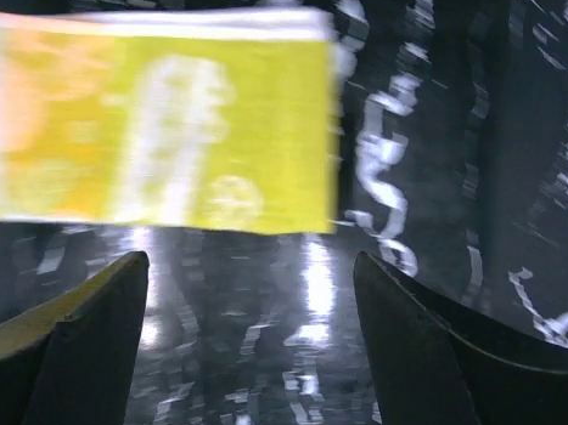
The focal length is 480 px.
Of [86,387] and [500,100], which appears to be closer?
[86,387]

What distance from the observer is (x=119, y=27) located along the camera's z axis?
26.4 centimetres

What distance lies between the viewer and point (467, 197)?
0.297 metres

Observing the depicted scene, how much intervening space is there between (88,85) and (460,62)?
8.54 inches

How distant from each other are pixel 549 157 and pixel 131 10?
10.34 inches

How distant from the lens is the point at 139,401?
1.094ft

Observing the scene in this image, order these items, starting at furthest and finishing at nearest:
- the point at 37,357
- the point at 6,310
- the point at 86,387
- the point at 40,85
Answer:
the point at 6,310 → the point at 40,85 → the point at 86,387 → the point at 37,357

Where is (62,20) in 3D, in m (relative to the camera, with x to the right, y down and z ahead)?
(-0.128, -0.112, 0.265)

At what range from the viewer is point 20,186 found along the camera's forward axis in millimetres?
289

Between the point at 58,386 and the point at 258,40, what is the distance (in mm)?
226

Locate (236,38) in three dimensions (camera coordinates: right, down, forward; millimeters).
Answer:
(-27, -99, 267)

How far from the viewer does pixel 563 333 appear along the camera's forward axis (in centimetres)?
31.6

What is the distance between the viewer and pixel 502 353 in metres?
0.075

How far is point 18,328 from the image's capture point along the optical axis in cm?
8.7

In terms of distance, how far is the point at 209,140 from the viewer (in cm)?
27.5

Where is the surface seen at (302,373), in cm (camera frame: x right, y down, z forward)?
(1.2, 10.9, 32.6)

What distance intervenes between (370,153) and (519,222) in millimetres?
102

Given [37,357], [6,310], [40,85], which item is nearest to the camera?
[37,357]

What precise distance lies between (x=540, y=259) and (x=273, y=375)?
188 mm

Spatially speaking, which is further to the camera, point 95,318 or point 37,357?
point 95,318

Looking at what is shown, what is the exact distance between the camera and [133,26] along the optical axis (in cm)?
26.6

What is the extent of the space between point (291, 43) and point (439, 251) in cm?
15.7

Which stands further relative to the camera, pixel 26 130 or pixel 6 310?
pixel 6 310
